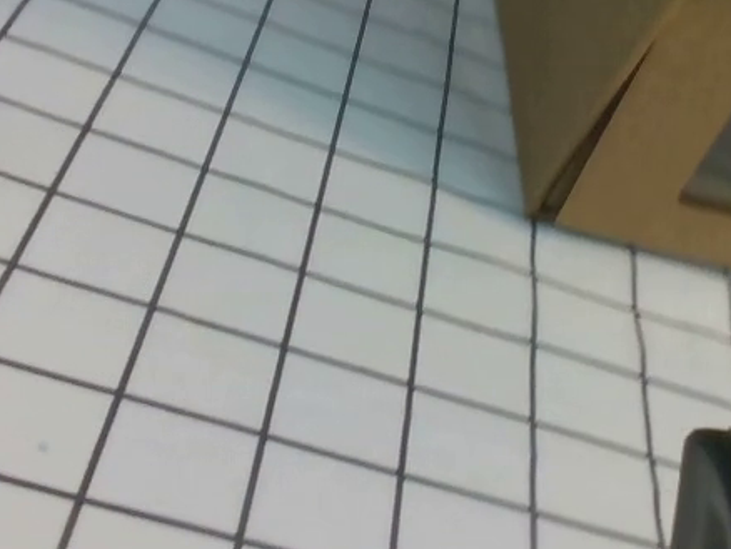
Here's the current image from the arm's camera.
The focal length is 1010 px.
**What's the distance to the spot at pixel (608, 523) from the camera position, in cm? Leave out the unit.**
35.3

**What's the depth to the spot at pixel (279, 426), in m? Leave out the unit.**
0.335

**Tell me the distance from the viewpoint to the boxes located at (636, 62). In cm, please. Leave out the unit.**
39.3

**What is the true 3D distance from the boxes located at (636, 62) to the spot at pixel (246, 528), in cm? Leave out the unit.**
22.9

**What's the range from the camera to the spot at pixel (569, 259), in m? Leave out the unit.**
0.443

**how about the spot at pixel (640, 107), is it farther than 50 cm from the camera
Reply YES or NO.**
NO.

